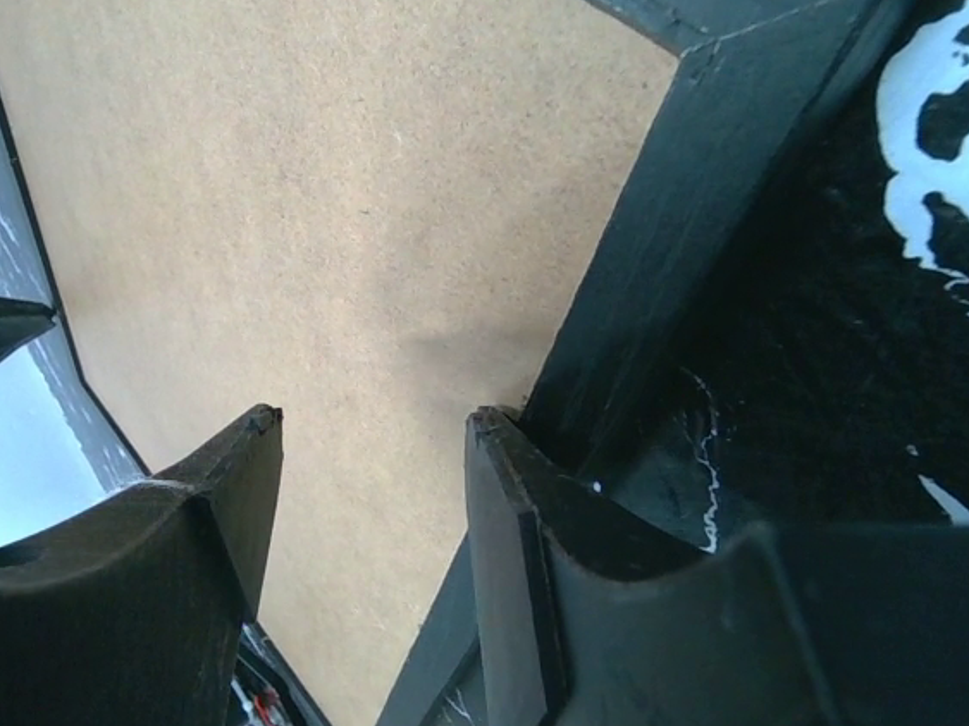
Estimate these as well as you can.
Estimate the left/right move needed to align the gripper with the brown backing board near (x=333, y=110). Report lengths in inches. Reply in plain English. Roughly 0.3 inches to the left.
